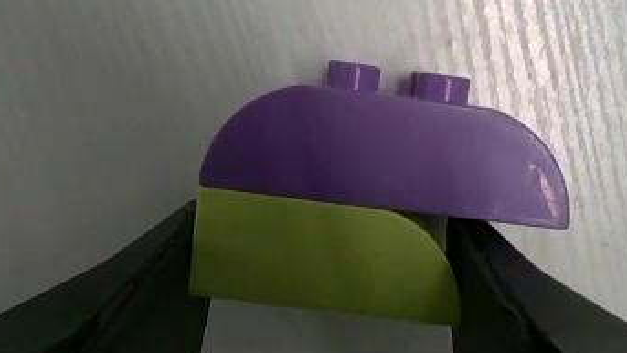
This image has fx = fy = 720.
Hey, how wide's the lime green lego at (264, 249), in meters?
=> 0.018m
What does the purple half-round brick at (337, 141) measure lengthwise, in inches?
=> 2.2in
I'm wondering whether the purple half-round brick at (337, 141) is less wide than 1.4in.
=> yes
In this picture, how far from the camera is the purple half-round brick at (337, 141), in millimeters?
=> 121mm
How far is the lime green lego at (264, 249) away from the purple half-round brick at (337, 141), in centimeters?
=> 2.2cm
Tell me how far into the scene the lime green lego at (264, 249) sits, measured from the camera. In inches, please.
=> 4.8in
